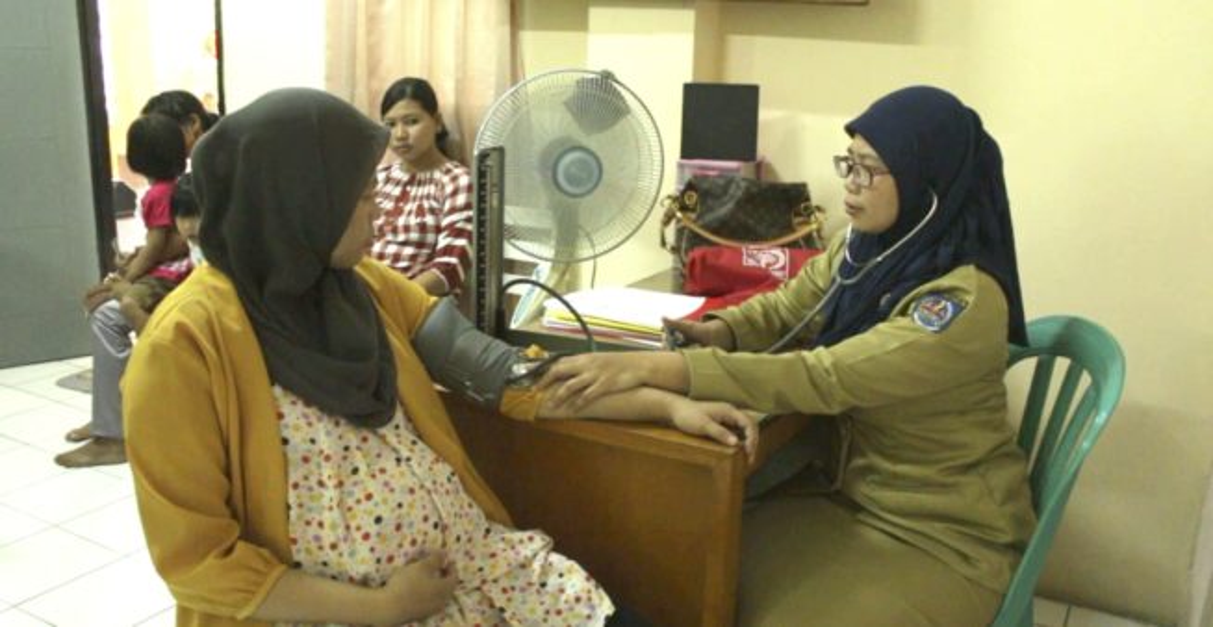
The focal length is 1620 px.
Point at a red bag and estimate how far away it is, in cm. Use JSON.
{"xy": [740, 271], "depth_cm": 296.4}
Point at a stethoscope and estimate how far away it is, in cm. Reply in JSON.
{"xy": [852, 279], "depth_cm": 245.7}
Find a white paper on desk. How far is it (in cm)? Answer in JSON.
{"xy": [629, 305], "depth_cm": 267.7}
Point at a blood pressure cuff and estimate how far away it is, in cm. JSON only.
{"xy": [473, 357], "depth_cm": 232.5}
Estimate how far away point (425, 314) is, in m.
2.364
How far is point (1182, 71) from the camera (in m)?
2.883
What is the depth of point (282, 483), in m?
2.057
